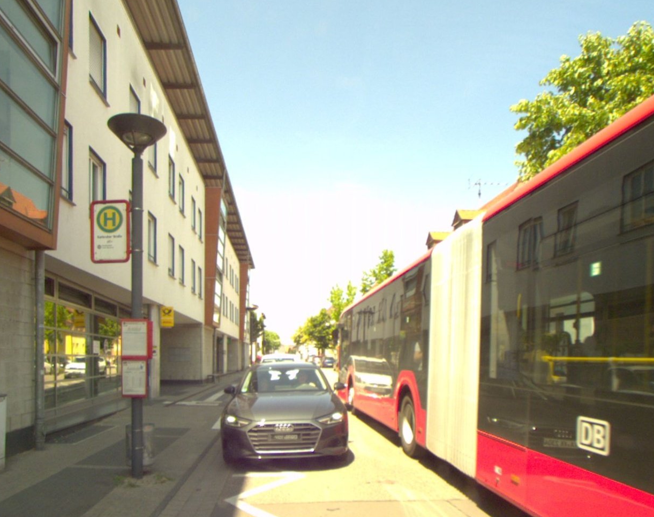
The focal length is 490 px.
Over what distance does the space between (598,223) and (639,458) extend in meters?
1.86

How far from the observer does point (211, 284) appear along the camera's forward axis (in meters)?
24.2

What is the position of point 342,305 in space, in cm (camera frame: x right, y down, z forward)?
(118, 441, 4533)

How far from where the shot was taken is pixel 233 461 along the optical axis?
5.96 m

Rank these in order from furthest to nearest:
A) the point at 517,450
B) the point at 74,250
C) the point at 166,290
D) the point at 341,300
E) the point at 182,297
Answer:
the point at 341,300 → the point at 182,297 → the point at 166,290 → the point at 74,250 → the point at 517,450

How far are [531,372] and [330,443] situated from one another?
3118mm

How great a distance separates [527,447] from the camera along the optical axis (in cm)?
362

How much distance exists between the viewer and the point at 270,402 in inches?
282

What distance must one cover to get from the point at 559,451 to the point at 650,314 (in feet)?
11.7

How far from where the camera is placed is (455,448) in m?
5.15

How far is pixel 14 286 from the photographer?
268 inches

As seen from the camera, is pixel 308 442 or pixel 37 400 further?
pixel 37 400

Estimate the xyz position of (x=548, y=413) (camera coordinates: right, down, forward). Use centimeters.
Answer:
(151, 108, 338)

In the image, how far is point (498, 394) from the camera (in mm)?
4277

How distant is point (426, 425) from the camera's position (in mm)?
5973

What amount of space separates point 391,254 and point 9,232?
23.1m

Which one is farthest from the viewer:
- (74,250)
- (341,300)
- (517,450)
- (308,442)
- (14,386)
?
(341,300)

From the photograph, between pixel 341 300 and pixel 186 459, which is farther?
pixel 341 300

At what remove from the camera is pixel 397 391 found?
760 centimetres

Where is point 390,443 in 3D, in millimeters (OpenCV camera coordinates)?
(1164, 3417, 8711)

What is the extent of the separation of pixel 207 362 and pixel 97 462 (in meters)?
17.8

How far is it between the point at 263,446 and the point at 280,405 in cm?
66

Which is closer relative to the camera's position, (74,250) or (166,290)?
(74,250)
